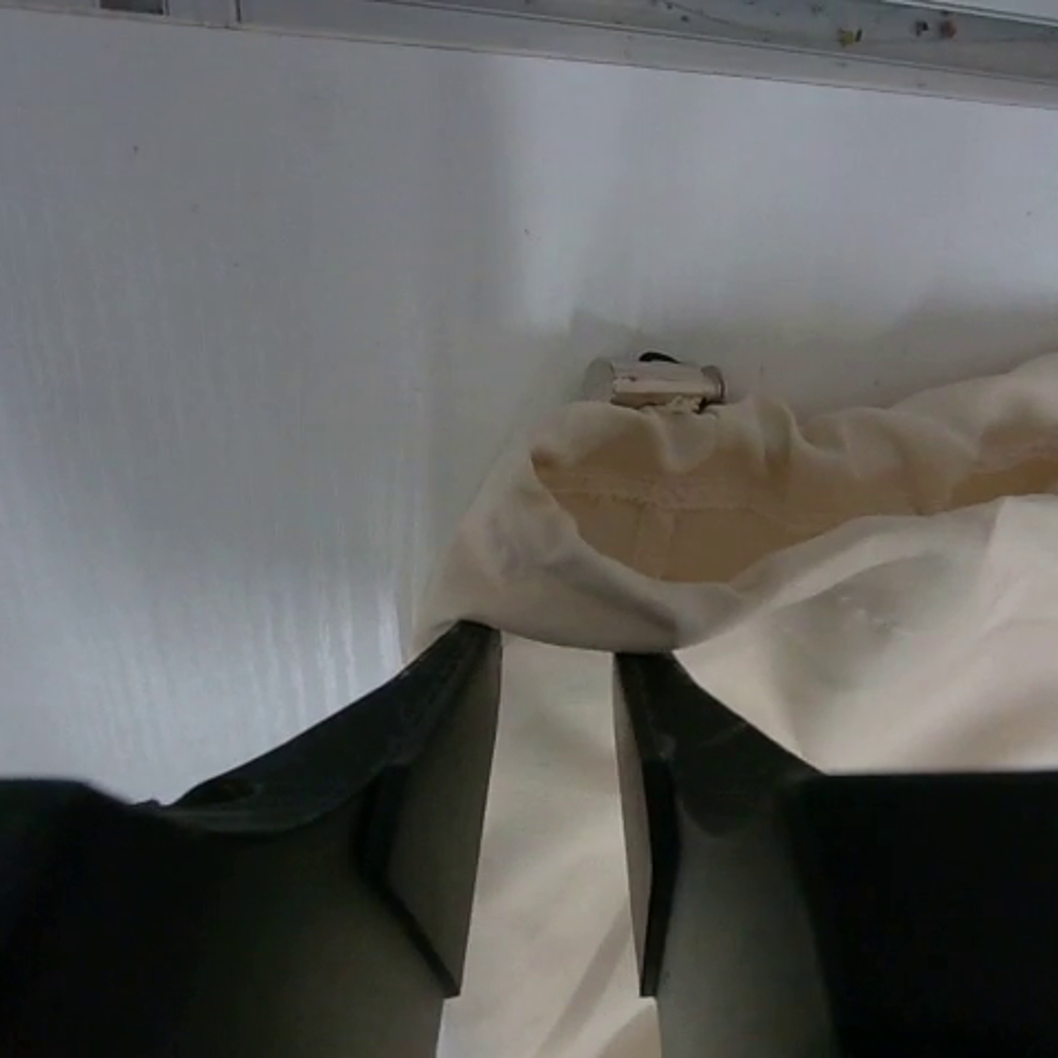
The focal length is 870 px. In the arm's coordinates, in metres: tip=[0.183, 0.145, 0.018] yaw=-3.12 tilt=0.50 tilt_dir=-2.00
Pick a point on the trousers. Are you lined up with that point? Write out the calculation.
Trousers: pixel (948, 571)
Going straight down, the gripper lands at: (551, 592)
Offset right in the image ~ 0.067 m
Offset up in the image ~ 0.008 m
Image right, in the arm's axes = (cos(yaw), sin(yaw)) = (cos(-3.12), sin(-3.12)) = (-1.000, -0.022)
Image up, in the arm's axes = (-sin(yaw), cos(yaw)) = (0.022, -1.000)
Move = offset right * image right + offset up * image up = 0.067 * (-1.000, -0.022) + 0.008 * (0.022, -1.000) = (-0.067, -0.009) m
New position = tip + move = (0.183, 0.145) + (-0.067, -0.009) = (0.116, 0.136) m
Distance to move = sqrt((-0.067)**2 + (-0.009)**2) = 0.068 m
Lined up (within 0.02 m)? 0.068 >= 0.02, so no
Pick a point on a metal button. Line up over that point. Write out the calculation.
Metal button: pixel (657, 384)
Going straight down, the gripper lands at: (551, 592)
Offset right in the image ~ 0.018 m
Offset up in the image ~ 0.041 m
Image right, in the arm's axes = (cos(yaw), sin(yaw)) = (cos(-3.12), sin(-3.12)) = (-1.000, -0.022)
Image up, in the arm's axes = (-sin(yaw), cos(yaw)) = (0.022, -1.000)
Move = offset right * image right + offset up * image up = 0.018 * (-1.000, -0.022) + 0.041 * (0.022, -1.000) = (-0.017, -0.041) m
New position = tip + move = (0.183, 0.145) + (-0.017, -0.041) = (0.166, 0.104) m
Distance to move = sqrt((-0.017)**2 + (-0.041)**2) = 0.044 m
Lined up to begin with (within 0.02 m)? 0.044 >= 0.02, so no
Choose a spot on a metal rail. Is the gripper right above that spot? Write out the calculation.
Metal rail: pixel (772, 42)
Going straight down, the gripper lands at: (551, 592)
Offset right in the image ~ 0.045 m
Offset up in the image ~ 0.092 m
Image right, in the arm's axes = (cos(yaw), sin(yaw)) = (cos(-3.12), sin(-3.12)) = (-1.000, -0.022)
Image up, in the arm's axes = (-sin(yaw), cos(yaw)) = (0.022, -1.000)
Move = offset right * image right + offset up * image up = 0.045 * (-1.000, -0.022) + 0.092 * (0.022, -1.000) = (-0.043, -0.093) m
New position = tip + move = (0.183, 0.145) + (-0.043, -0.093) = (0.140, 0.052) m
Distance to move = sqrt((-0.043)**2 + (-0.093)**2) = 0.102 m
Lined up (within 0.02 m)? 0.102 >= 0.02, so no
